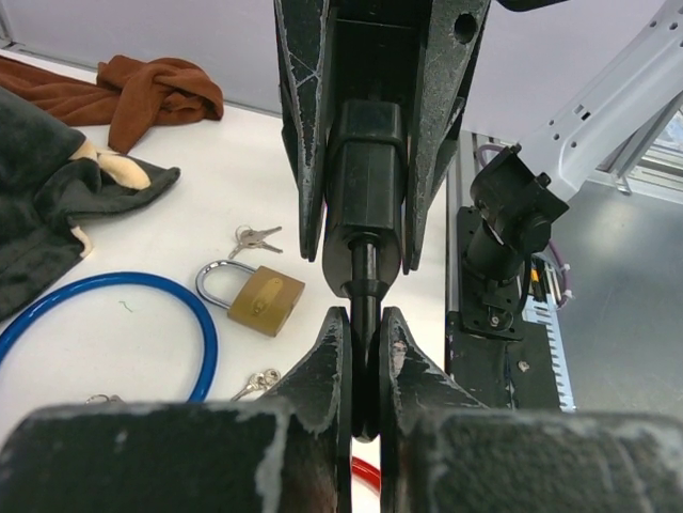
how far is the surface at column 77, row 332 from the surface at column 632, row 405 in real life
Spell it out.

five hundred thirty-one millimetres

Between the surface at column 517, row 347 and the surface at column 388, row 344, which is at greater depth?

the surface at column 517, row 347

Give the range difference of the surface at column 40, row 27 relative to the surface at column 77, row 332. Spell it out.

three hundred twenty-five millimetres

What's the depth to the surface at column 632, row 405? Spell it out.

four hundred forty-five millimetres

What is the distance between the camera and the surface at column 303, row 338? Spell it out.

four hundred forty-three millimetres

